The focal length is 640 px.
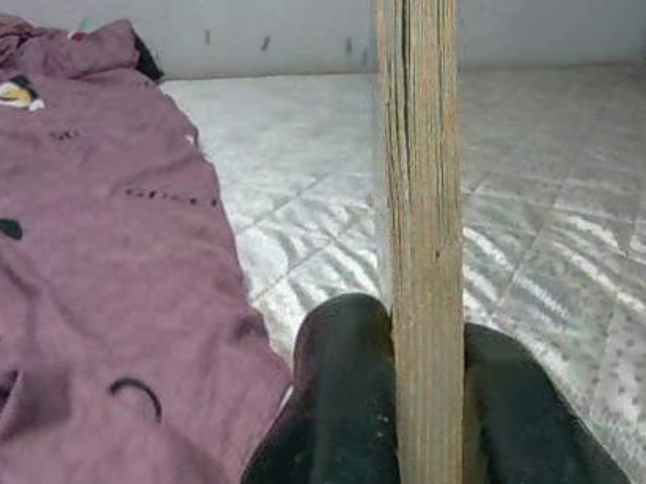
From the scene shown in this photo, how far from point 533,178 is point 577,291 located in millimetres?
303

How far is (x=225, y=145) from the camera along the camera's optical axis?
95.3 cm

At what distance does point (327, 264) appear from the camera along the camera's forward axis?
615 mm

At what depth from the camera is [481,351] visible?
0.248ft

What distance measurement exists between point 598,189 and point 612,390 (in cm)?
43.3

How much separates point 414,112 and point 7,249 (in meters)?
0.581

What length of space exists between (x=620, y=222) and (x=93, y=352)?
1.889 ft

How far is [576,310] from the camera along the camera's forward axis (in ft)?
1.756

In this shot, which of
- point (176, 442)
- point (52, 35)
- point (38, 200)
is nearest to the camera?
point (176, 442)

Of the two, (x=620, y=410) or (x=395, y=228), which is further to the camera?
(x=620, y=410)

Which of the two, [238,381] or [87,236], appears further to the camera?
[87,236]

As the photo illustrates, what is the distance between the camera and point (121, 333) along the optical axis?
454mm

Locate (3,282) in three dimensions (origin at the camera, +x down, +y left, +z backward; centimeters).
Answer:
(3.4, 26.0, -53.8)

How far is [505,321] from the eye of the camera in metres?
0.519

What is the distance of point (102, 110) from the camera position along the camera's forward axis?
0.966m

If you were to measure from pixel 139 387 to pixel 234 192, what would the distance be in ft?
1.369

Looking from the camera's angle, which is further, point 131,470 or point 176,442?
point 176,442

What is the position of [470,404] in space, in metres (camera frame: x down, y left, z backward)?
(0.018, -0.017, -0.069)

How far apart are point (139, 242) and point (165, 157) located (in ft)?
0.792

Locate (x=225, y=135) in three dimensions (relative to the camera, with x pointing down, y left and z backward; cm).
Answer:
(-15.9, 14.6, -99.3)

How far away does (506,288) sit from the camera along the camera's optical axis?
1.879ft

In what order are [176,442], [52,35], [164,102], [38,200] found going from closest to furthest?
[176,442], [38,200], [164,102], [52,35]

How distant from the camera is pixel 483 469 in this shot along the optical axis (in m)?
0.062
